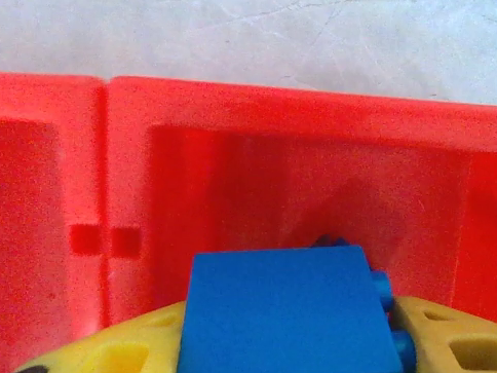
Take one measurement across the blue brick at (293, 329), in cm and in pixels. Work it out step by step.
True size ≈ 3.8 cm
Edges: (182, 329), (391, 329)
Size in pixels = 391 - 182 = 209 px
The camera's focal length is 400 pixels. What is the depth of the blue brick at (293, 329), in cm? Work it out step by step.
Depth = focal length · true size / size in pixels = 400 · 3.8 / 209 = 7.3 cm
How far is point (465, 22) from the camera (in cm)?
15.2
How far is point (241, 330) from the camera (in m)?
0.074
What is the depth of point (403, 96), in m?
0.157
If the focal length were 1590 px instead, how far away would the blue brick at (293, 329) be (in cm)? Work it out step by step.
Depth = focal length · true size / size in pixels = 1590 · 3.8 / 209 = 28.9 cm
